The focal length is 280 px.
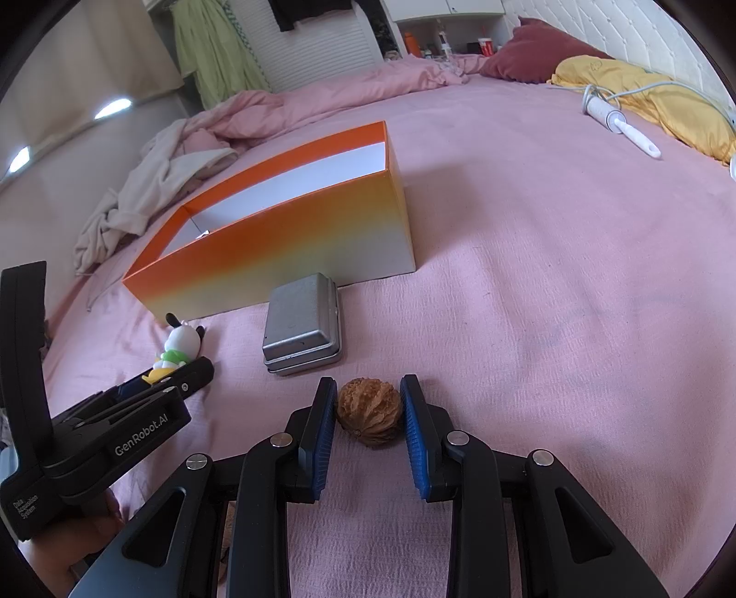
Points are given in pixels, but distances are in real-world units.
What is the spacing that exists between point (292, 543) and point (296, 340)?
0.304 feet

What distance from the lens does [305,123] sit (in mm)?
817

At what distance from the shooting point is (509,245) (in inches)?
5.86

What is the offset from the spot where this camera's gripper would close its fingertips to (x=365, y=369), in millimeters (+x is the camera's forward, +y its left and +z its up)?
(1, 2, 10)

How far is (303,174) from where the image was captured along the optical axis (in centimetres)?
23.8

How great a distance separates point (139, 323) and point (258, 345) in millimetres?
205

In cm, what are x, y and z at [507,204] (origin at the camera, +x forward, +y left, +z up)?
(17.4, -10.0, 7.7)

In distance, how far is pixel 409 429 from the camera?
91 mm

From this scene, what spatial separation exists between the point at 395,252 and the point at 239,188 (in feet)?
0.64

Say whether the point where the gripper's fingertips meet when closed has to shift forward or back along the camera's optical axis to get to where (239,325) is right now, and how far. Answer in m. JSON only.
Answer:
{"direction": "forward", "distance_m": 0.053}

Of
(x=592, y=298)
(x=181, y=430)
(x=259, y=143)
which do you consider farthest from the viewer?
(x=259, y=143)

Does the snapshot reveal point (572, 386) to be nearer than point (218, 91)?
Yes

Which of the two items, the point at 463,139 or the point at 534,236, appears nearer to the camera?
the point at 534,236

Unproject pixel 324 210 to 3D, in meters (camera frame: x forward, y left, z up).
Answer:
(0.136, 0.022, 0.052)

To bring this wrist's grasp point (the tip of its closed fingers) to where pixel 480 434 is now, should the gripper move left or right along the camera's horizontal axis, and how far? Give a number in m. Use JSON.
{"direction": "right", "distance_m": 0.041}

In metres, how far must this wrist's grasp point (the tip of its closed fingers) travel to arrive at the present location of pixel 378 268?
0.07

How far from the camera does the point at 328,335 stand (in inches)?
5.17

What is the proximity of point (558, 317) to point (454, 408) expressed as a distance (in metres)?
0.07

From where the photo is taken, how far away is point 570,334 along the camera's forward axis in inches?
4.04

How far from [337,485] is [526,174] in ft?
0.85

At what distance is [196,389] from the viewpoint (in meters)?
0.15

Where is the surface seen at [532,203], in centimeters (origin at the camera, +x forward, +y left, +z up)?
(16.7, -11.8, 7.8)

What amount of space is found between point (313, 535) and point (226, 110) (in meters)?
1.27

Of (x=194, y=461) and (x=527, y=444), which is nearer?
(x=194, y=461)

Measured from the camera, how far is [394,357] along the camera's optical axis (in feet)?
0.42

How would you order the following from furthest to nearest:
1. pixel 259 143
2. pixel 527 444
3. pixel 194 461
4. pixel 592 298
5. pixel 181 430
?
pixel 259 143
pixel 181 430
pixel 592 298
pixel 527 444
pixel 194 461

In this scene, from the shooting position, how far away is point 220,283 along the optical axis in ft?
0.58
